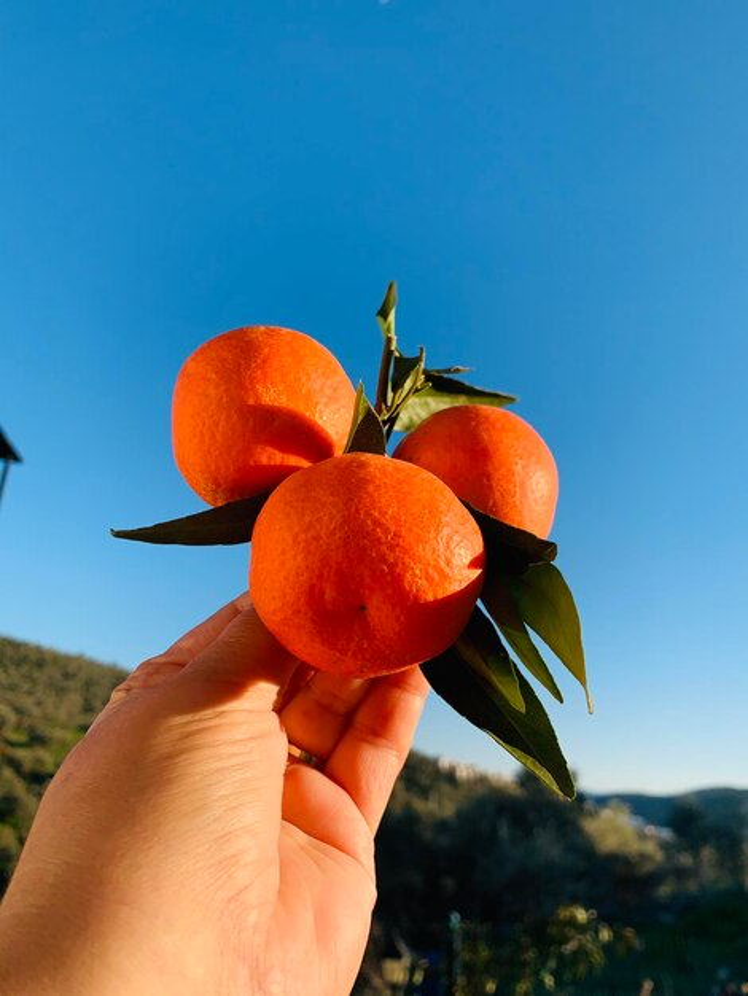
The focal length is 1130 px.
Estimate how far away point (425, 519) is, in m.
0.307
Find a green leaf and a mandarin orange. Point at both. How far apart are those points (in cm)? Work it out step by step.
Green leaf: pixel (204, 525), depth ≈ 33.9 cm
Mandarin orange: pixel (365, 565), depth ≈ 30.1 cm
Offset across the image ≈ 4.9 cm
Depth offset = 33.9 - 30.1 = 3.8 cm
Straight-line distance = sqrt(offset across the image^2 + depth offset^2) = sqrt(4.9^2 + 3.8^2) = 6.2 cm
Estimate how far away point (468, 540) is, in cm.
31.5
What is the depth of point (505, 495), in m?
0.348
